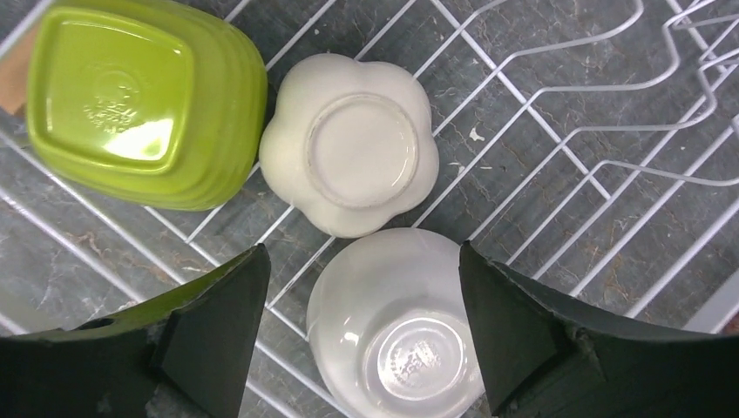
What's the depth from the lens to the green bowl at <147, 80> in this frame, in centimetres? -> 15 cm
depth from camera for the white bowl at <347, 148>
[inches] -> 7 in
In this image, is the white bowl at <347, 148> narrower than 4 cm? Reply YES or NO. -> NO
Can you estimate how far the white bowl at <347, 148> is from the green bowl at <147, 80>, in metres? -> 0.09 m
